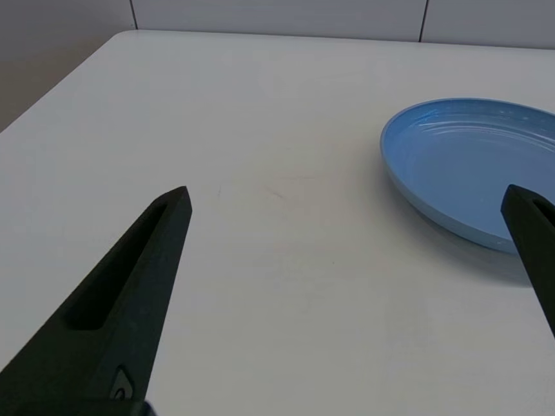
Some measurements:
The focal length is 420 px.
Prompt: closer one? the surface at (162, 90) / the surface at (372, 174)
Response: The surface at (372, 174).

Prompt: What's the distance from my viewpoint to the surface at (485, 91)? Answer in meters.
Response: 0.459 m.

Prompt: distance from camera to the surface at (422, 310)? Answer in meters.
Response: 0.233 m.

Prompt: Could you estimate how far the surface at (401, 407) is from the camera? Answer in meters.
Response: 0.191 m.

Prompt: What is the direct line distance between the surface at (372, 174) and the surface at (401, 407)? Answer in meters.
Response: 0.192 m.

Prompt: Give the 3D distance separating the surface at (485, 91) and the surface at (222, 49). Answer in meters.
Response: 0.334 m.

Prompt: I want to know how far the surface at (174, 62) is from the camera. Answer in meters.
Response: 0.528 m.

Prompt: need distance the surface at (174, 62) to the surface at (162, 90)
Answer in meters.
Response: 0.081 m.

